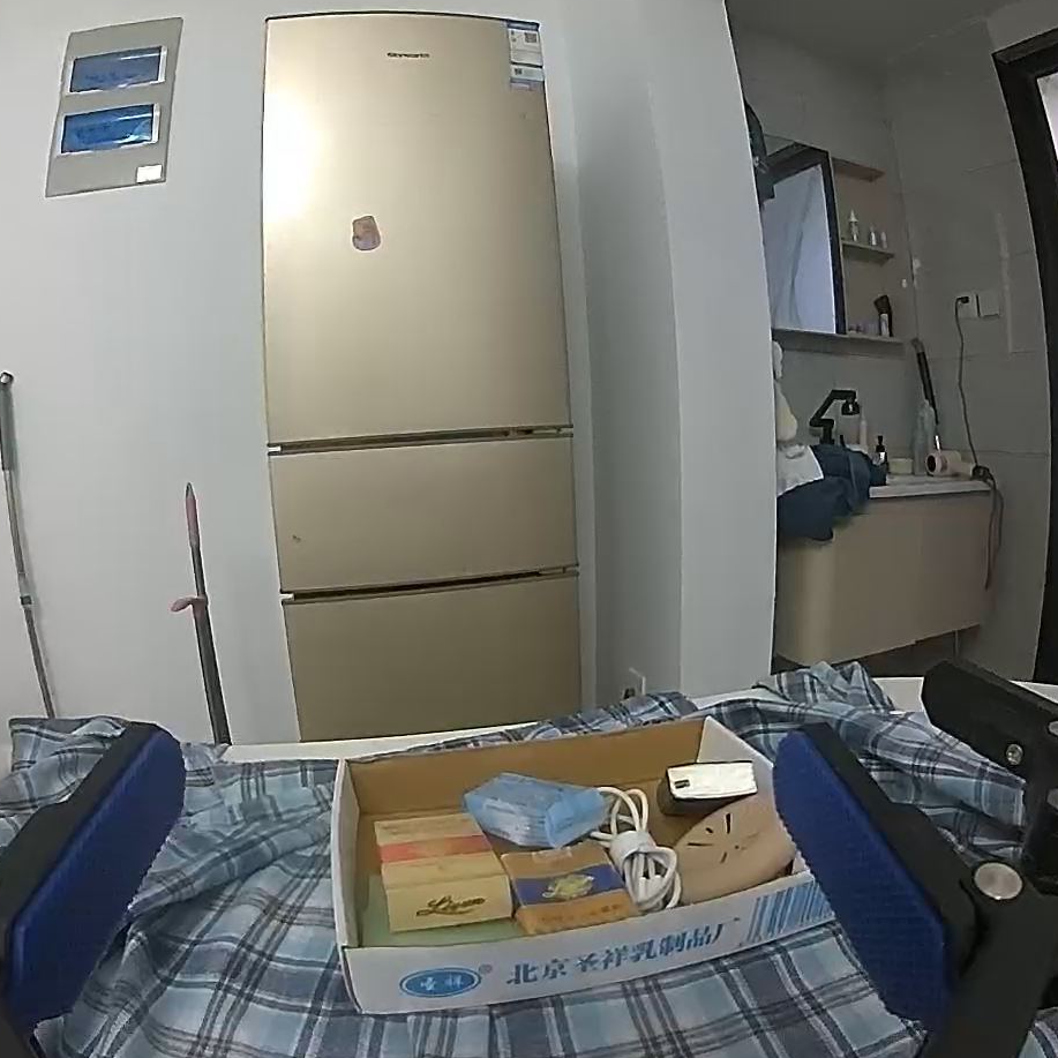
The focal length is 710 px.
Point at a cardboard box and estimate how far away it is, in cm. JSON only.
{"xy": [395, 980], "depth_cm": 23.3}
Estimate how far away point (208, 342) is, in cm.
154.2
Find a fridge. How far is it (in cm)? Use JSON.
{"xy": [413, 292], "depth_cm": 114.5}
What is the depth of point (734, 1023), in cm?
21.7
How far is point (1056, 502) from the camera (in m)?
1.529
